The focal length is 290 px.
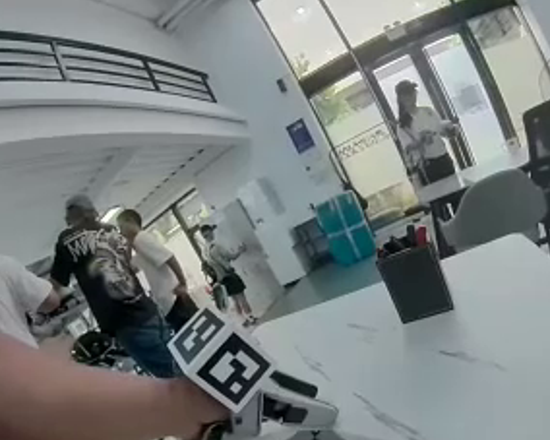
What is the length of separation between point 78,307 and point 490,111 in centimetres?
534.7

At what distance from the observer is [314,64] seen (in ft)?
14.883

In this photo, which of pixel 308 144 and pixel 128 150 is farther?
pixel 308 144

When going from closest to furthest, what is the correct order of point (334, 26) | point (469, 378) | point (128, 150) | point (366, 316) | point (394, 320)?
1. point (469, 378)
2. point (394, 320)
3. point (366, 316)
4. point (128, 150)
5. point (334, 26)

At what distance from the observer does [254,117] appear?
4.848 metres

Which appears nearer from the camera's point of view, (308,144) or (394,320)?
(394,320)

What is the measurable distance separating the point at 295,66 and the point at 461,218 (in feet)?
14.238

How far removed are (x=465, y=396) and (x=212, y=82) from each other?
18.285 feet

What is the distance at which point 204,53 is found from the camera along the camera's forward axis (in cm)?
500.1

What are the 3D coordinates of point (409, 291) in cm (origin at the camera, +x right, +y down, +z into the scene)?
(20.6, 10.4, 40.8)

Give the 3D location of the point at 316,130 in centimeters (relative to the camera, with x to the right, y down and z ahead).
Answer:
(60.8, -137.3, 451.9)

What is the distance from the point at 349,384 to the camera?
35.3 centimetres

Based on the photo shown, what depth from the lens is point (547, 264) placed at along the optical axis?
33.9 centimetres

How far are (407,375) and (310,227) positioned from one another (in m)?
4.375

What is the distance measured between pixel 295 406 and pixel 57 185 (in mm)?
3969

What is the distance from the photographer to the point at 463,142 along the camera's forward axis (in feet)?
12.943

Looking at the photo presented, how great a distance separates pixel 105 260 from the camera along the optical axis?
5.012 feet

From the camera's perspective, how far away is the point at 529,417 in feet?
0.508

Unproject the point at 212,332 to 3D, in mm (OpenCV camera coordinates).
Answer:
(-61, 102, 261)

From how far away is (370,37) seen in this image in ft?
13.753

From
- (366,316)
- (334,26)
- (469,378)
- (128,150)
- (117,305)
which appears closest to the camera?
(469,378)

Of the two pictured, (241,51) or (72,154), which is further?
(241,51)

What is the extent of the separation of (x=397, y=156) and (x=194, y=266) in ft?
13.966
